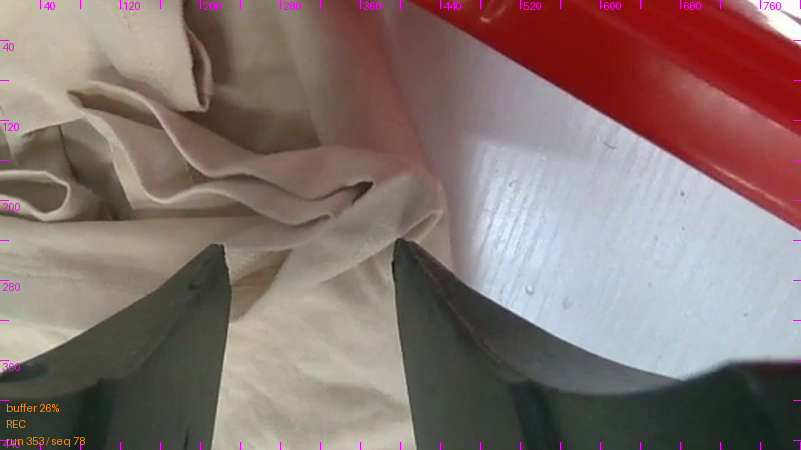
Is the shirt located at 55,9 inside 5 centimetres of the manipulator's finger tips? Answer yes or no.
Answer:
no
